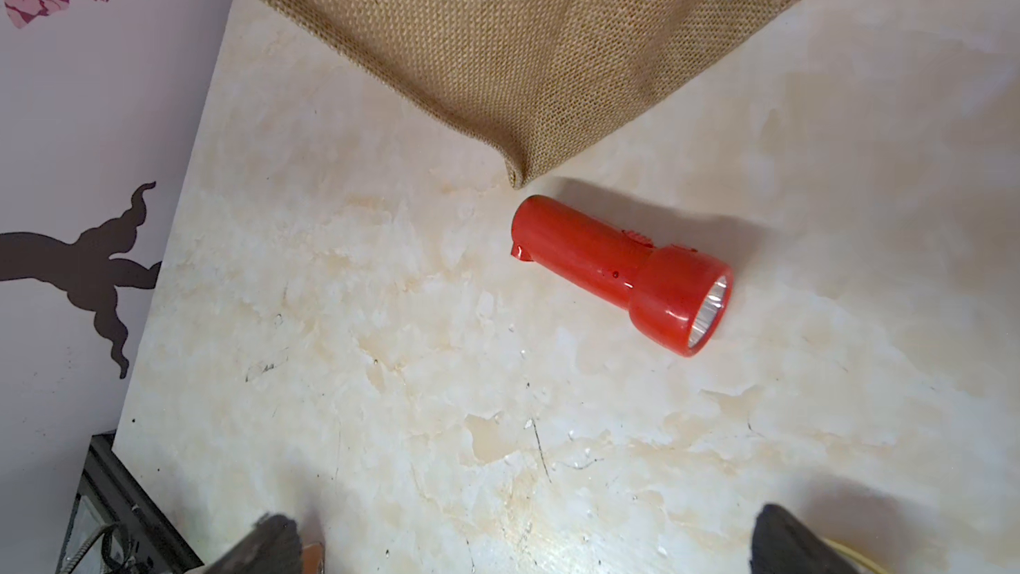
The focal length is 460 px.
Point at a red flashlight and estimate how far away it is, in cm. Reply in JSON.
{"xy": [668, 282], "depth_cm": 21.0}
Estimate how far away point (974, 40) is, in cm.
20.0
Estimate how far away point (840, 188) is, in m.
0.22
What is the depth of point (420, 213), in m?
0.36
